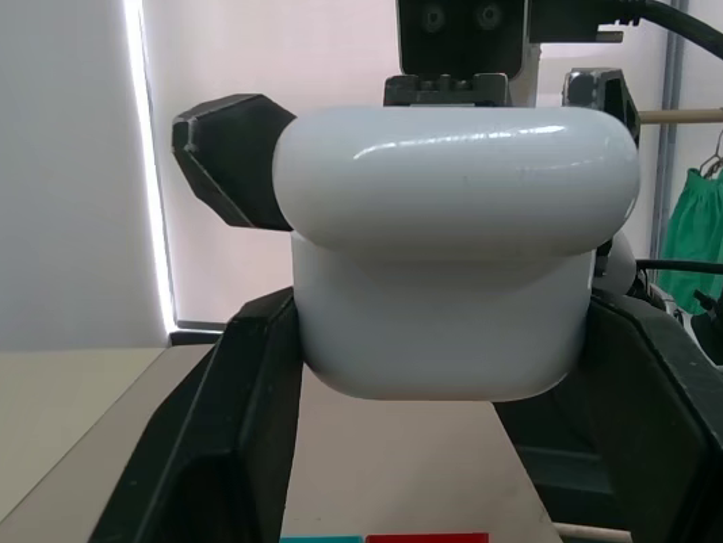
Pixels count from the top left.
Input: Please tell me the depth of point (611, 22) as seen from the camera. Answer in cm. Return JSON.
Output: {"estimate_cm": 16.2}
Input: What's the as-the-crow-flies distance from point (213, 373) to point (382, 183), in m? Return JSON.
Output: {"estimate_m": 0.034}
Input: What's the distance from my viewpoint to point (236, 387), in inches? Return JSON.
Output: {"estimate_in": 2.7}
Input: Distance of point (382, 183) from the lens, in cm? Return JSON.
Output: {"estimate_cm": 7.1}
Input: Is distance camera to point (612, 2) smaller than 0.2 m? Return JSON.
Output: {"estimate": true}
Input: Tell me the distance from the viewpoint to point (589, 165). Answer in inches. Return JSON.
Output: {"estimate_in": 2.7}
